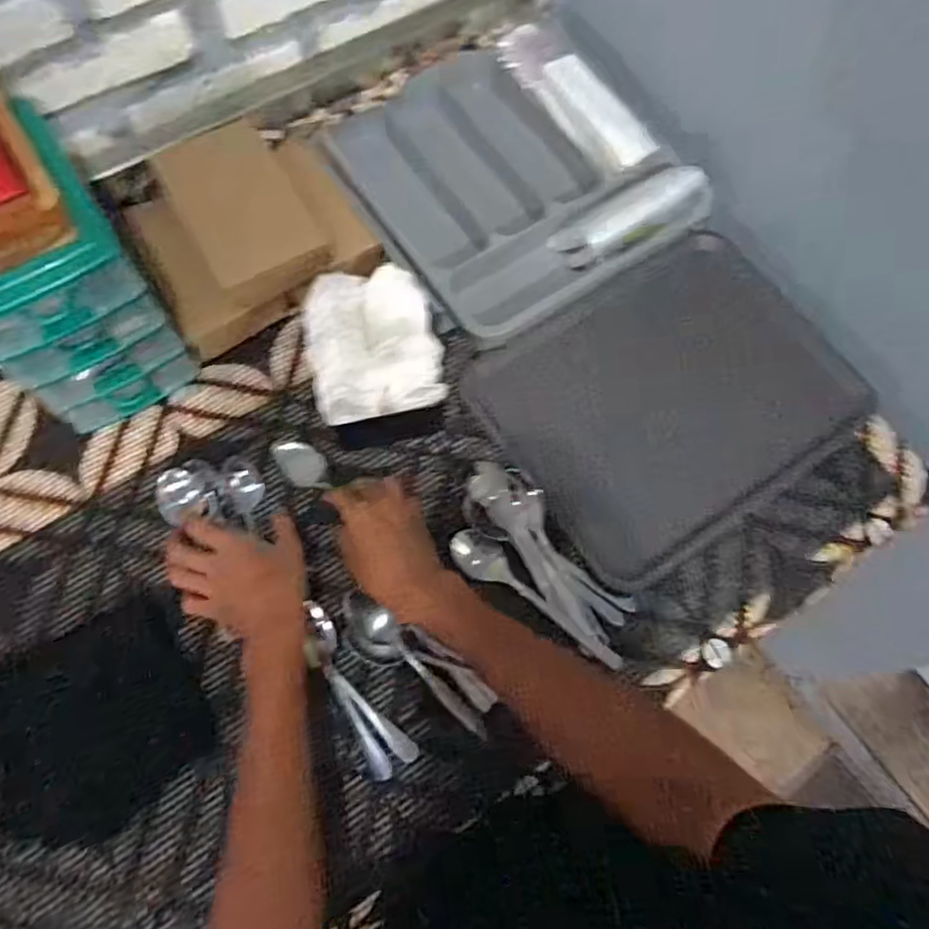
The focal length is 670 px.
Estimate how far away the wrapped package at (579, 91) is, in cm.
76.0
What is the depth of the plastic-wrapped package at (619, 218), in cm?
70.5
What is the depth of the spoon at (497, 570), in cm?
61.1
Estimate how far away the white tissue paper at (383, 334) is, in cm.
60.9
